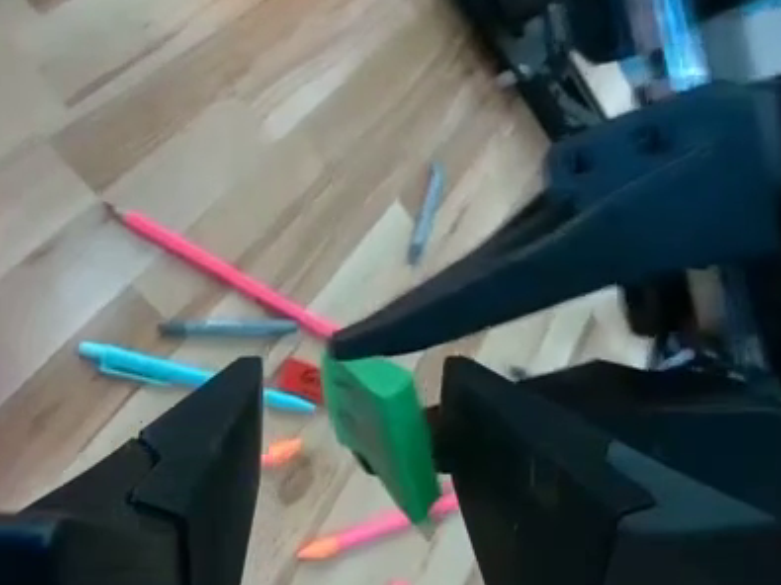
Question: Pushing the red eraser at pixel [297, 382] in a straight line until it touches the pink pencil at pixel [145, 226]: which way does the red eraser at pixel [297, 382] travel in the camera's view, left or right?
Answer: Left.

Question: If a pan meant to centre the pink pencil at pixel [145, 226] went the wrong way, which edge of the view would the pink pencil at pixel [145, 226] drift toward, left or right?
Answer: Left.

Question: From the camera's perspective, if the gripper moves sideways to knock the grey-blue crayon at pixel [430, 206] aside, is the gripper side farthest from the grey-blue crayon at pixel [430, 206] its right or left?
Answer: Left.

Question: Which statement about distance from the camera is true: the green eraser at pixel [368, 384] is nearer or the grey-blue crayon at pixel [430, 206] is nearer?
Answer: The green eraser is nearer.

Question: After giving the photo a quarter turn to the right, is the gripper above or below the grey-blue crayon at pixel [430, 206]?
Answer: Above.

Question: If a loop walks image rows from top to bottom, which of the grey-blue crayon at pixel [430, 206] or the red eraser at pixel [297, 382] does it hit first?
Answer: The grey-blue crayon.

